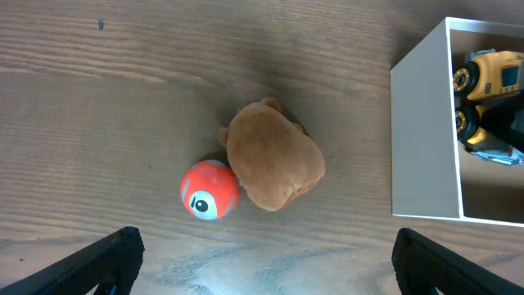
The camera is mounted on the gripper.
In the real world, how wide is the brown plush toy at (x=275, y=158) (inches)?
2.8 in
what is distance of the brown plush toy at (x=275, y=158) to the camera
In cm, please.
22.6 cm
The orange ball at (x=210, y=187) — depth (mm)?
246 mm
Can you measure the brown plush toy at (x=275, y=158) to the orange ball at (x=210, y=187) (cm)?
6.8 cm
